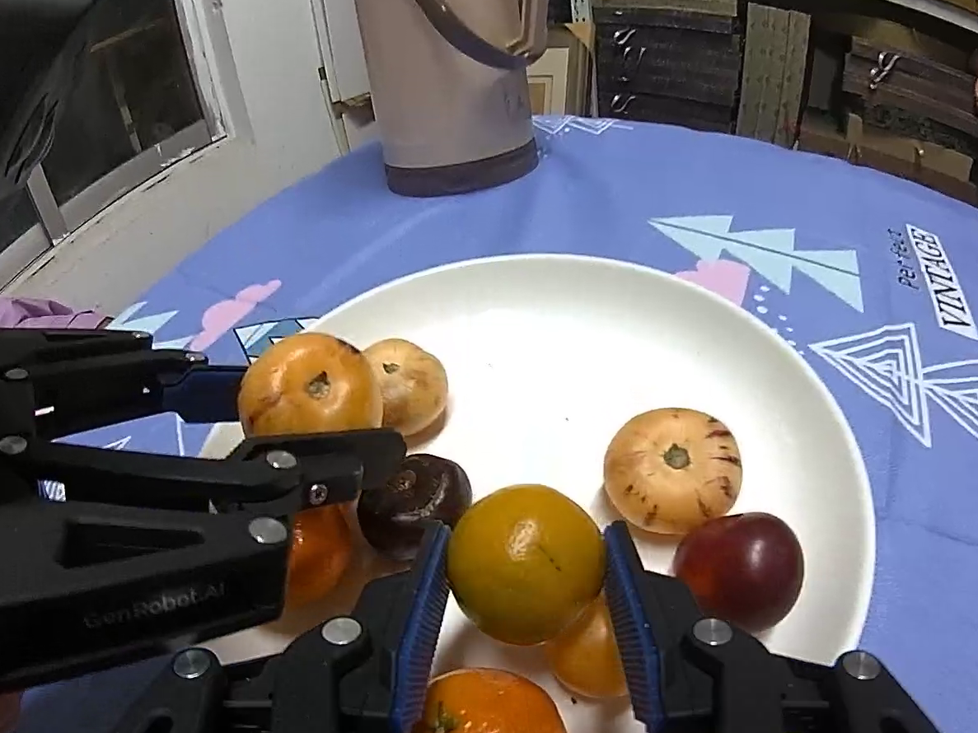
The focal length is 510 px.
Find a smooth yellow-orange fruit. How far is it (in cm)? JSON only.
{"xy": [525, 562], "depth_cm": 9.9}
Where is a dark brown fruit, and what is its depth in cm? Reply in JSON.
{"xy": [418, 504], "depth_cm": 16.3}
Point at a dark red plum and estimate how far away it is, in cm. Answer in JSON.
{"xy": [741, 570], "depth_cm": 12.2}
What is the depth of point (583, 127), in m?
0.519
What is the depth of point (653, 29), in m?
0.986
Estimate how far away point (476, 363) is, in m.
0.243
